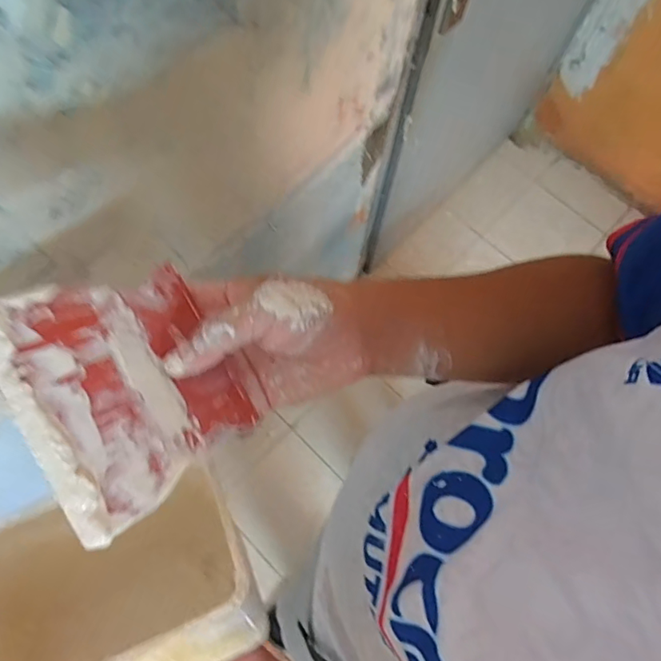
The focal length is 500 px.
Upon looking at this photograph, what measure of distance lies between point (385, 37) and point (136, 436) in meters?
0.701

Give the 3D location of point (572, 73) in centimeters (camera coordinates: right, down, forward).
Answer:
(80.1, -85.2, 170.7)

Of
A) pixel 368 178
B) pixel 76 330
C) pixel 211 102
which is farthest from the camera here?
pixel 368 178

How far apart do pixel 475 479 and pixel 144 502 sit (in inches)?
7.81

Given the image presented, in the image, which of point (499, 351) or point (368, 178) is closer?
point (499, 351)

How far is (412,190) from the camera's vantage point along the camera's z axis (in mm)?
1667

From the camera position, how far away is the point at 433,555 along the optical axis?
309 mm

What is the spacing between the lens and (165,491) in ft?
0.812

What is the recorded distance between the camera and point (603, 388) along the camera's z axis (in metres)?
0.247

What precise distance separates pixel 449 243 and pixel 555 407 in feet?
5.152

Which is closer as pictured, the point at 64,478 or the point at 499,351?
the point at 64,478

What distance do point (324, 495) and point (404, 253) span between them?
2.755ft

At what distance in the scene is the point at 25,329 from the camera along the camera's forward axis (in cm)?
24.0

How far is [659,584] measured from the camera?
17.9cm

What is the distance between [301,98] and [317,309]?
0.551 meters

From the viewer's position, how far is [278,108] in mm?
691

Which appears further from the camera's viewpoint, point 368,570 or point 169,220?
point 169,220

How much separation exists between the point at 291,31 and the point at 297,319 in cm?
45.5

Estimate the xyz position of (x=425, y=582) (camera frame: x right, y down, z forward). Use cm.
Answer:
(5.5, 14.8, 29.8)

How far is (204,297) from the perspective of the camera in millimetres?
297

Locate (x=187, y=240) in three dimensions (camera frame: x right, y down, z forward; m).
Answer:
(-0.206, -0.130, 0.711)

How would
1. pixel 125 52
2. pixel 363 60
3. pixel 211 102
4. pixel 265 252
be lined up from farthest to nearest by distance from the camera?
pixel 265 252 → pixel 363 60 → pixel 211 102 → pixel 125 52

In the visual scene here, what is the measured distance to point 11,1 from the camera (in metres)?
0.328
